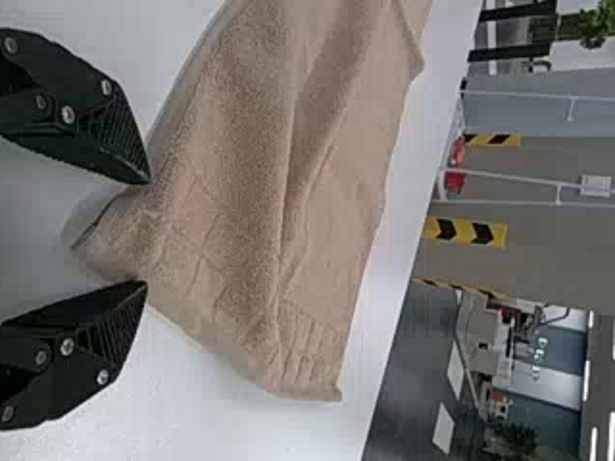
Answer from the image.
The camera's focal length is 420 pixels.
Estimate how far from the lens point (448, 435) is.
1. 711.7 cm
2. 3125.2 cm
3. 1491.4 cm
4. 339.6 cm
1.
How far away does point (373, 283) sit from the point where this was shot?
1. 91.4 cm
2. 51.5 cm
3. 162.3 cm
2.
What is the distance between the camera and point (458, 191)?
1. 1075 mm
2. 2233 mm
2.
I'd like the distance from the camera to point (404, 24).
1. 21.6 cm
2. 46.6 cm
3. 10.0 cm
2.
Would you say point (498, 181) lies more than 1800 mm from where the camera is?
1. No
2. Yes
2.
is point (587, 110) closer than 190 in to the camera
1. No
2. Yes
2.
